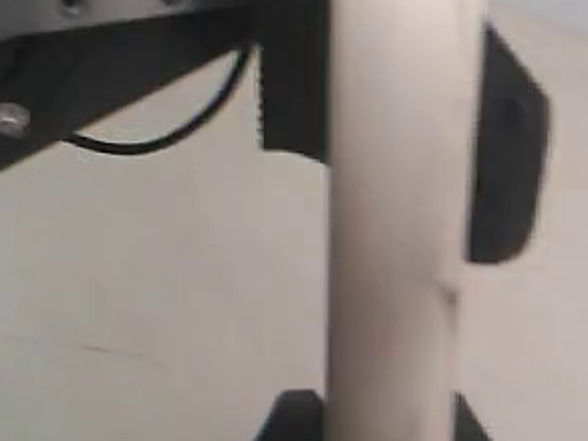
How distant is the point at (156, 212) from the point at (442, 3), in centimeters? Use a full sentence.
The actual distance between the point at (442, 3) and the point at (156, 212) is close to 58.8 cm.

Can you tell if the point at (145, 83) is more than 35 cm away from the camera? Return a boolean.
False

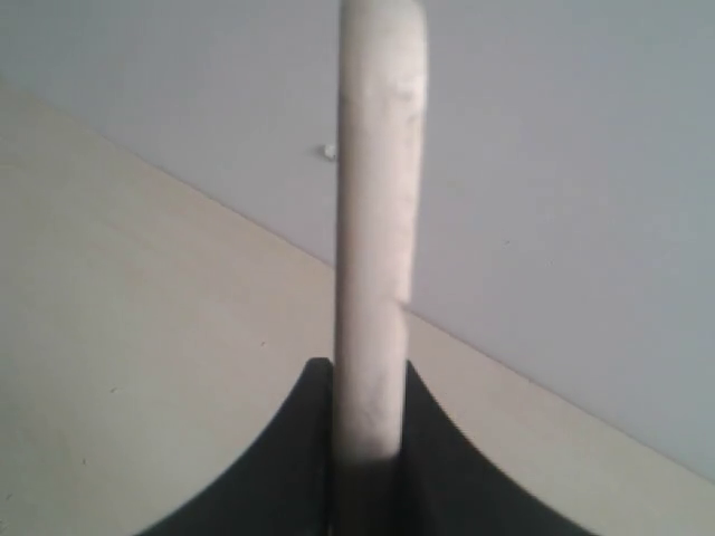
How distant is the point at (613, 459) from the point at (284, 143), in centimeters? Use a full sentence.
The actual distance between the point at (284, 143) and the point at (613, 459) is close to 39.6 cm.

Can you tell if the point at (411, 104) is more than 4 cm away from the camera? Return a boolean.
True

